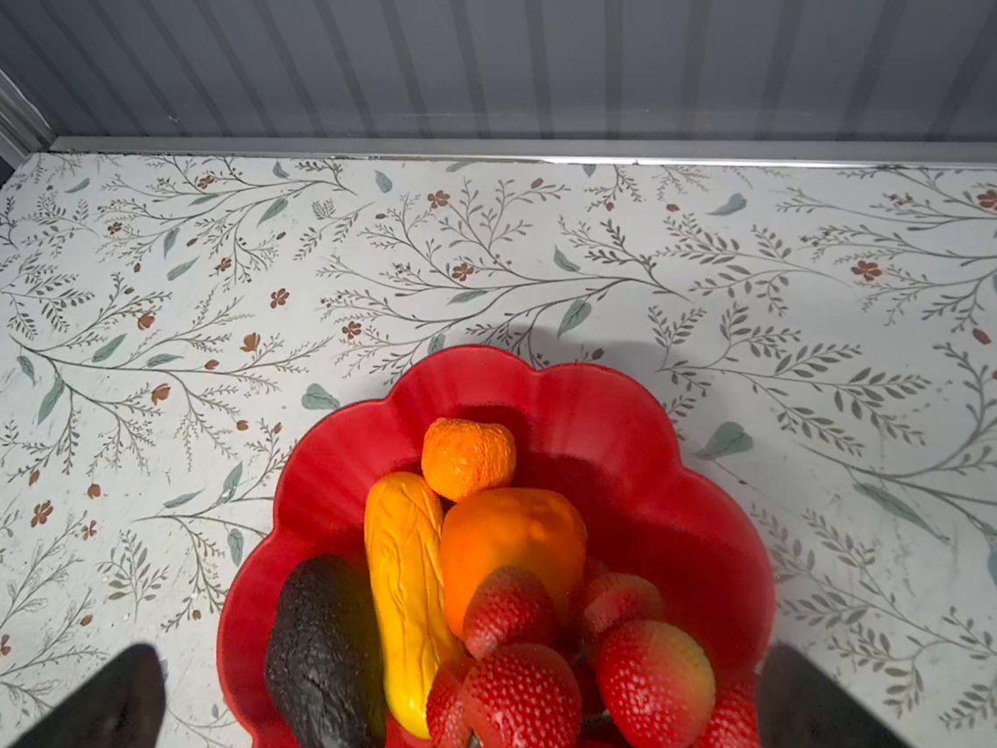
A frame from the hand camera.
1. How far should I advance the hand so its fingertips are level with the larger orange fruit near (x=506, y=548)?
(A) 33.6 cm
(B) 21.3 cm
(C) 53.0 cm
(D) 13.5 cm
D
2. Estimate how much forward motion is left before the fingertips draw level with the dark avocado.
(A) 30.7 cm
(B) 18.6 cm
(C) 11.3 cm
(D) 50.5 cm
C
3. Quick one: fingertip distance to the fruit bowl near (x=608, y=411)?
(A) 46.7 cm
(B) 12.1 cm
(C) 23.7 cm
(D) 6.1 cm
C
4. How distant is the yellow oblong fruit near (x=407, y=585) from the gripper fingertips?
(A) 20.8 cm
(B) 11.2 cm
(C) 38.6 cm
A
